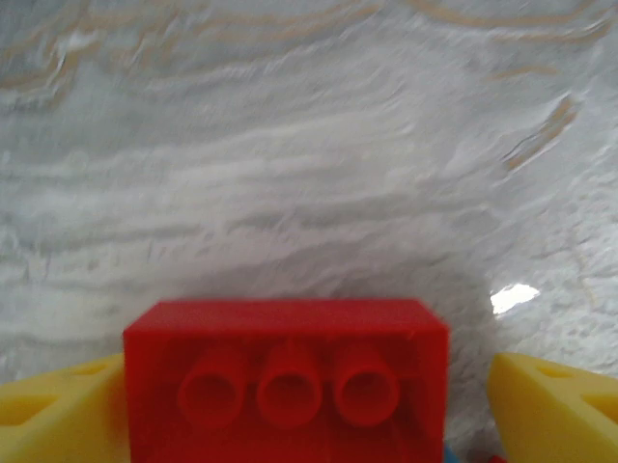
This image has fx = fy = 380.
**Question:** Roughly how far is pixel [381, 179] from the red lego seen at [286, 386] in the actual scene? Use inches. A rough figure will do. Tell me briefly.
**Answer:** approx 2 in

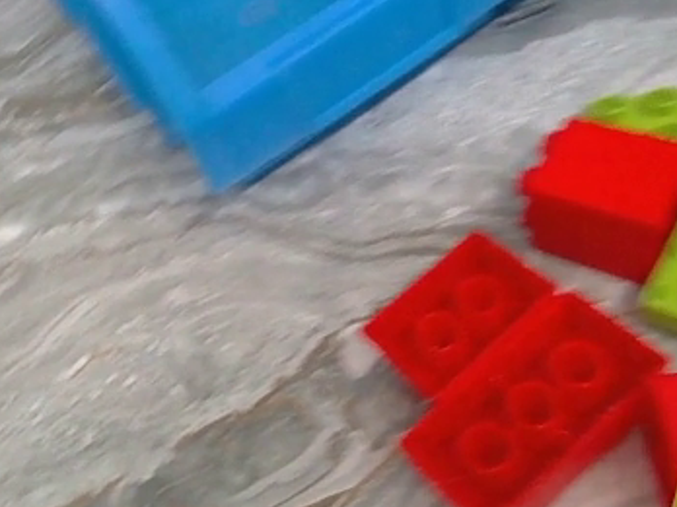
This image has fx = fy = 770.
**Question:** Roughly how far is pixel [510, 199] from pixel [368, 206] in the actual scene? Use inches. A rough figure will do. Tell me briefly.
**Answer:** approx 2 in

